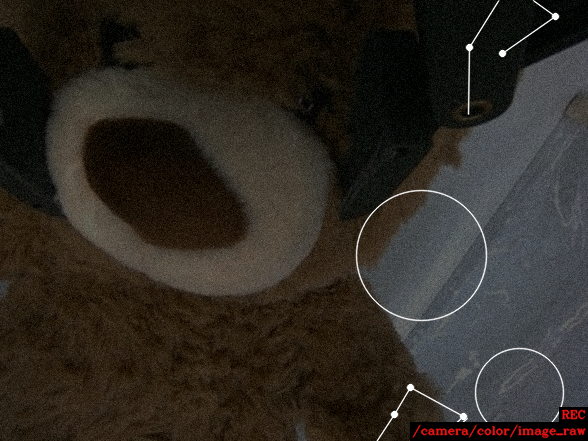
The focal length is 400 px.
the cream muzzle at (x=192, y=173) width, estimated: 2.4 inches.
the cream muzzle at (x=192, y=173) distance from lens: 3.2 inches.
